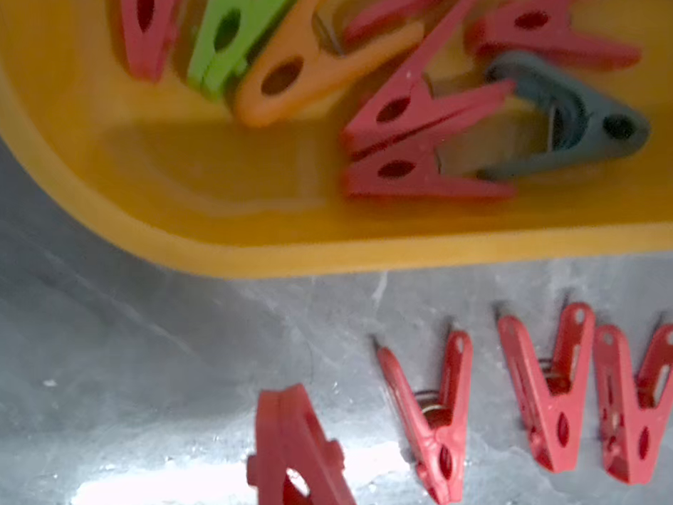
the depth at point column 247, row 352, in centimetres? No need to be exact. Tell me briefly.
Maybe 15 cm.
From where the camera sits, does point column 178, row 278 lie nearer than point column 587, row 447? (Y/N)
Y.
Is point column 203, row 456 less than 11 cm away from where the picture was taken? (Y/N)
N.
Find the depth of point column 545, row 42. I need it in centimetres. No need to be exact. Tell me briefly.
Roughly 16 cm.
